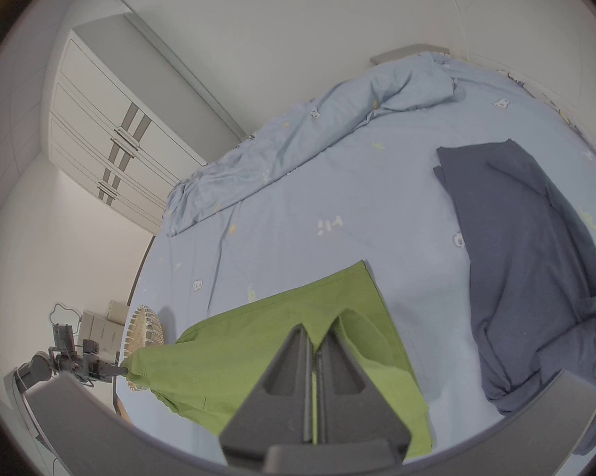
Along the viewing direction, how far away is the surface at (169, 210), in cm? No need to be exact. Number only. 91
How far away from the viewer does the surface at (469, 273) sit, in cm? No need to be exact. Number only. 16
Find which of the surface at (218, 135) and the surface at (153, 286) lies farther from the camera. surface at (218, 135)
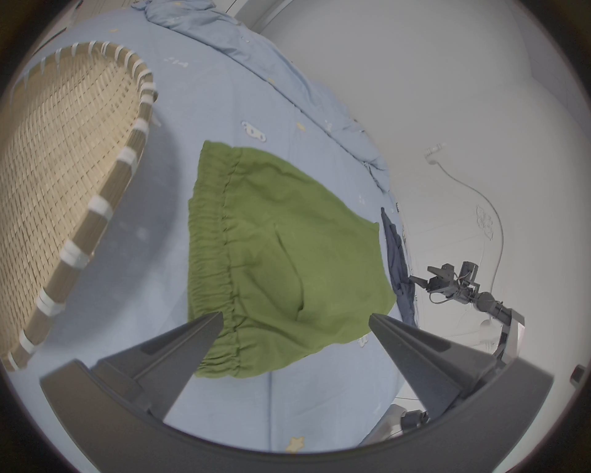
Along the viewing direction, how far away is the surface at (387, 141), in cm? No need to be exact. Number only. 145
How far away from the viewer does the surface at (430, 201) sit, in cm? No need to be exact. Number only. 90
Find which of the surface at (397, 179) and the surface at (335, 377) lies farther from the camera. surface at (397, 179)
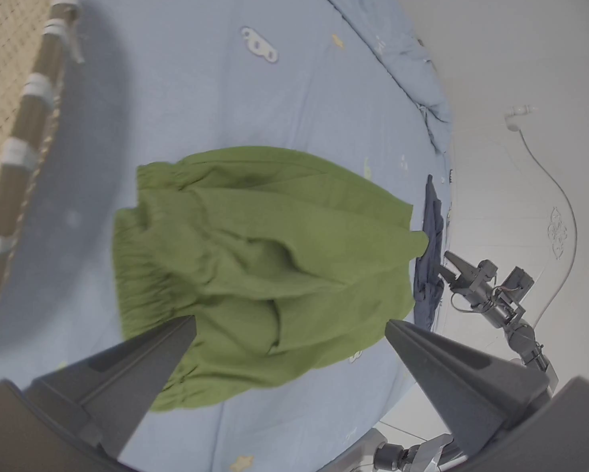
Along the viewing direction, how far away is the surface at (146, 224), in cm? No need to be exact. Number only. 10
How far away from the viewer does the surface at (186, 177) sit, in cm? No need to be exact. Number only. 12
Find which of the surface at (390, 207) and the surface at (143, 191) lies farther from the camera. surface at (390, 207)
